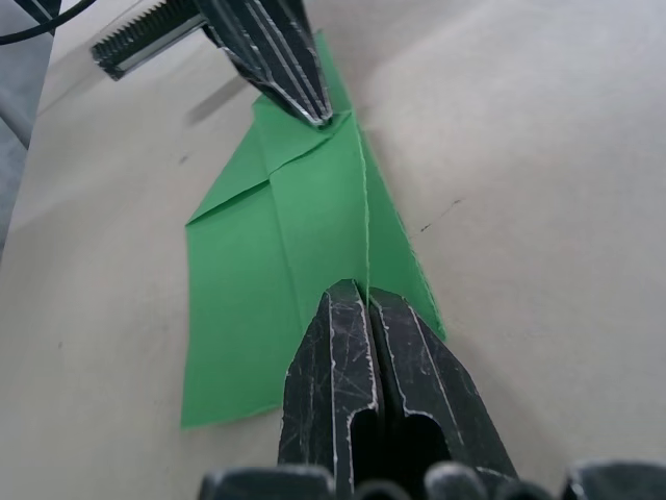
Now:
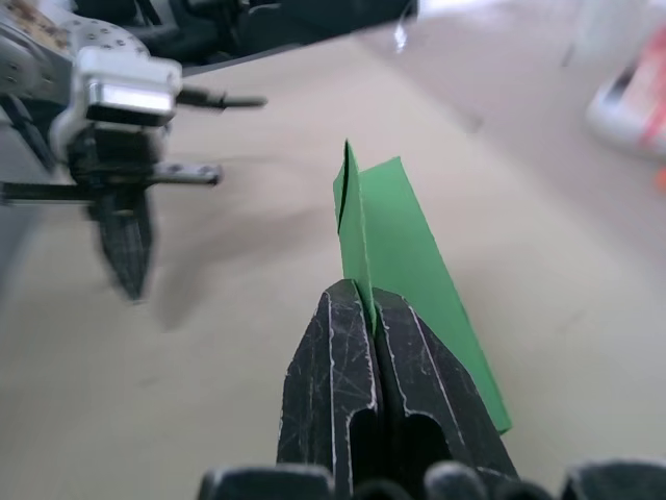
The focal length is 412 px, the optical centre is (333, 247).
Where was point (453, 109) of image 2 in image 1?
out of view
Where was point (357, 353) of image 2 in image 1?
on the gripper
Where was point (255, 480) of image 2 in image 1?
on the gripper
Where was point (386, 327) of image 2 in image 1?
on the gripper
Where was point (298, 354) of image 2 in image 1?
on the gripper
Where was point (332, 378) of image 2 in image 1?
on the gripper
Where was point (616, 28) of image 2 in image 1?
out of view
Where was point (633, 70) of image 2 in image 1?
out of view
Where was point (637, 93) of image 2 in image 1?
out of view
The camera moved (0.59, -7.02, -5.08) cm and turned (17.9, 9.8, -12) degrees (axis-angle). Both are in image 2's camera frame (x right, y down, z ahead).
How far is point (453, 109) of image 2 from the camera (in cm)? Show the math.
In image 1: out of view, so can't triangulate
Estimated depth ~ 39.5 cm
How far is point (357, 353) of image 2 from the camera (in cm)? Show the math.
In image 1: it moves with the camera, so can't triangulate
Estimated depth ~ 6.5 cm
